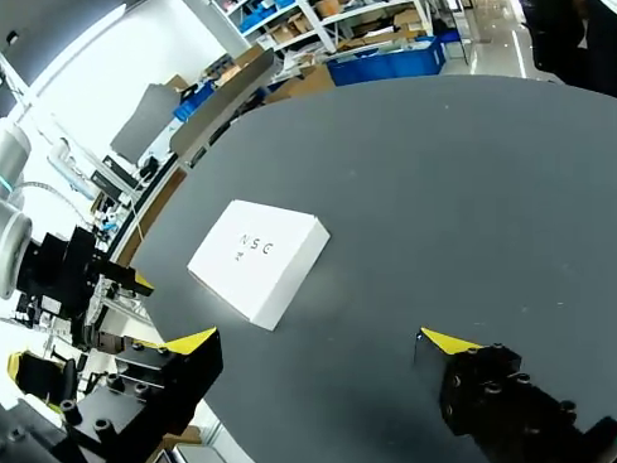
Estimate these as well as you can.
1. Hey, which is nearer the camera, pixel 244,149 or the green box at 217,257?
Not in frame
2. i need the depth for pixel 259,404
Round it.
25 cm
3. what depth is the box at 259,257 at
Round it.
32 cm
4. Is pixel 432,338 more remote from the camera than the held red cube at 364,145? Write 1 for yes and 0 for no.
No held red cube visible
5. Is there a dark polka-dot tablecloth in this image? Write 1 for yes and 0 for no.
0
